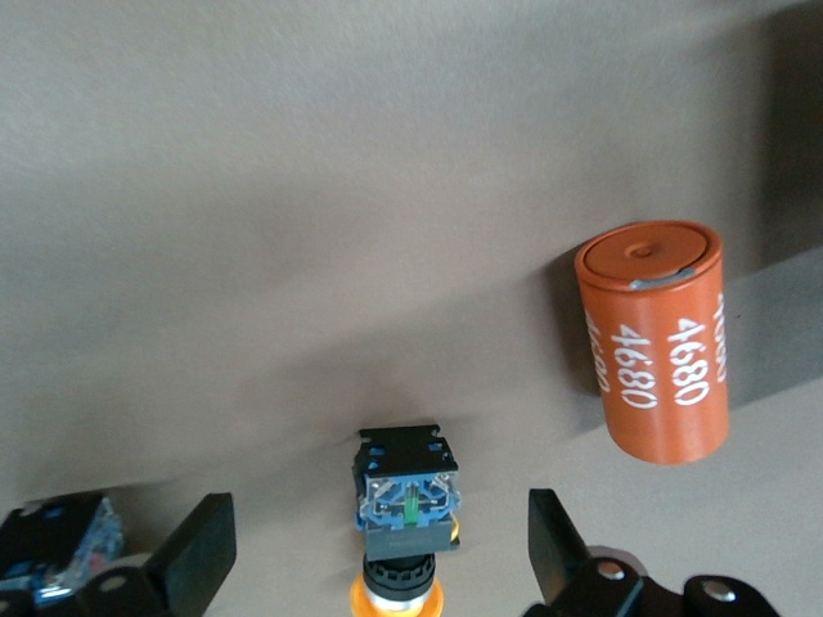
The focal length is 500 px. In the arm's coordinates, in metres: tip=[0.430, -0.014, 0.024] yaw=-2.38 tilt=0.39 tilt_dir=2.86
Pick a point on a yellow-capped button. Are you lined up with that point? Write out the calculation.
Yellow-capped button: pixel (406, 501)
Spot straight below the gripper: (379, 482)
Offset right in the picture ≈ 0.009 m
Offset up in the picture ≈ -0.008 m
Picture right, in the arm's axes = (cos(yaw), sin(yaw)) = (cos(-2.38), sin(-2.38)) = (-0.724, -0.690)
Picture up, in the arm's axes = (-sin(yaw), cos(yaw)) = (0.690, -0.724)
Move = offset right · picture right + offset up · picture up = 0.009 · (-0.724, -0.690) + (-0.008) · (0.690, -0.724) = (-0.012, 0.000) m
New position = tip + move = (0.430, -0.014) + (-0.012, 0.000) = (0.418, -0.014) m
Distance to move = √((-0.012)² + 0.000²) = 0.012 m
Lined up (within 0.02 m)? 0.012 < 0.02, so yes
